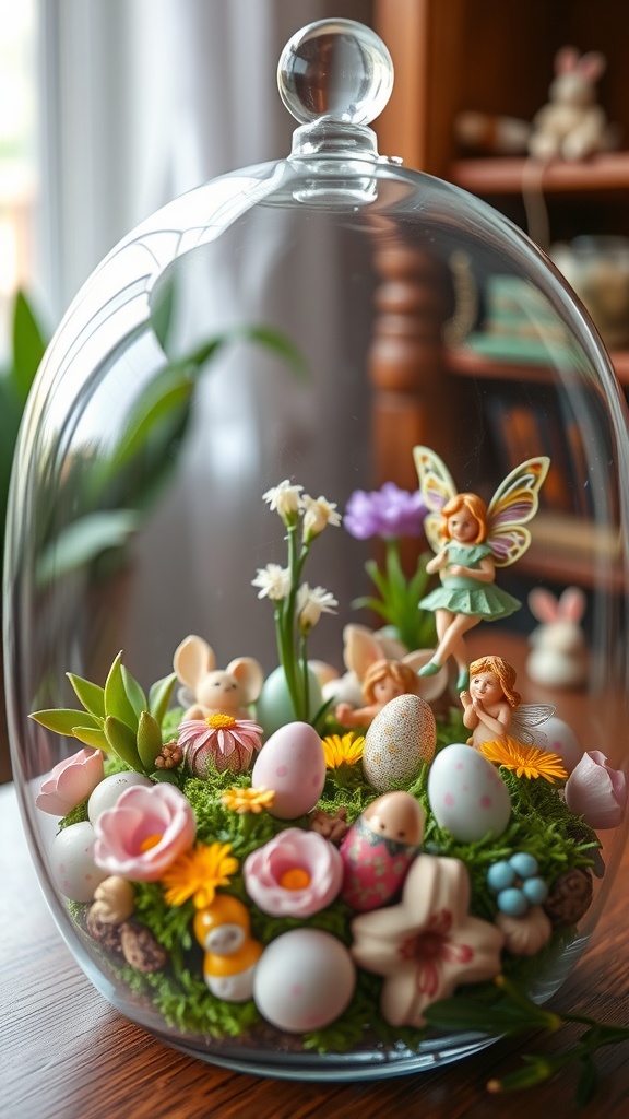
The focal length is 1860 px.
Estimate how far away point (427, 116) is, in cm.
144.8
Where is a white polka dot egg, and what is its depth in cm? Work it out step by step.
Location: (467, 793)
Edges: (444, 746), (494, 837)
Span in the image = √((494 - 444)² + (837 - 746)²) = 104 px
Actual span ≈ 3.4 cm
Depth = focal length · actual span / span in the image = 1860 · 3.4 / 104 = 60.8 cm
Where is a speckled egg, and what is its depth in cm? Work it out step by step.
Location: (399, 743)
Edges: (377, 790), (419, 697)
Span in the image = √((419 - 377)² + (790 - 697)²) = 102 px
Actual span ≈ 3.7 cm
Depth = focal length · actual span / span in the image = 1860 · 3.7 / 102 = 67.5 cm
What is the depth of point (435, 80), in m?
1.451
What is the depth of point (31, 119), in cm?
175.6
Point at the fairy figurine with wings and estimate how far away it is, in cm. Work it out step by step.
Location: (472, 550)
Edges: (458, 688), (523, 462)
Span in the image = √((523 - 458)² + (688 - 462)²) = 235 px
Actual span ≈ 9.3 cm
Depth = focal length · actual span / span in the image = 1860 · 9.3 / 235 = 73.6 cm
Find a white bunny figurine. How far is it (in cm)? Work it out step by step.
Location: (571, 109)
Edges: (560, 157), (590, 50)
Span in the image = √((590 - 560)² + (157 - 50)²) = 111 px
Actual span ≈ 8.6 cm
Depth = focal length · actual span / span in the image = 1860 · 8.6 / 111 = 144.1 cm
